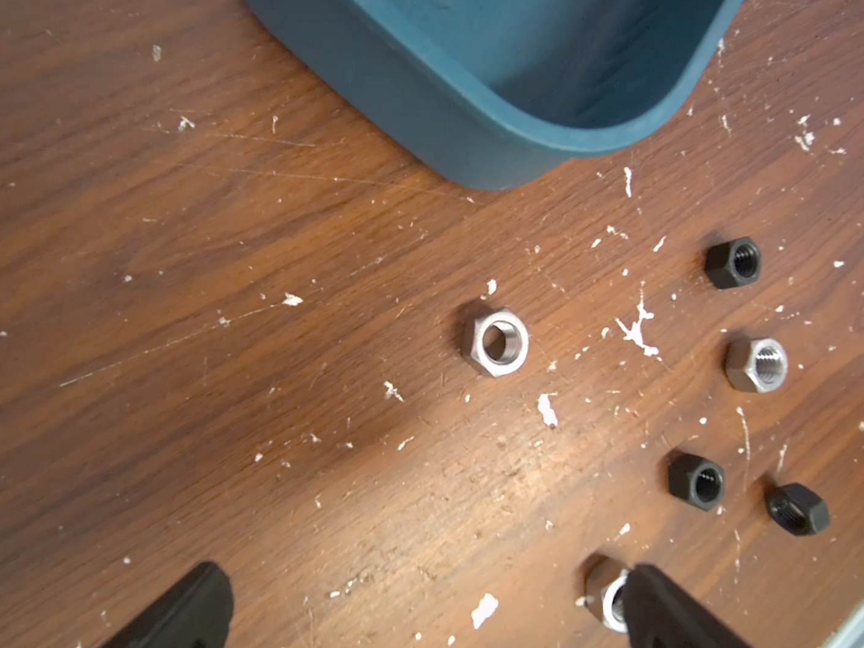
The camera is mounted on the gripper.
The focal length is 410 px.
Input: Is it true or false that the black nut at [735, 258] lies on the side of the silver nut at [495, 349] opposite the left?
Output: True
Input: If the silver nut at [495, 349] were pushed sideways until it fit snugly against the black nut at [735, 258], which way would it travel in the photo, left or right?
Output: Right
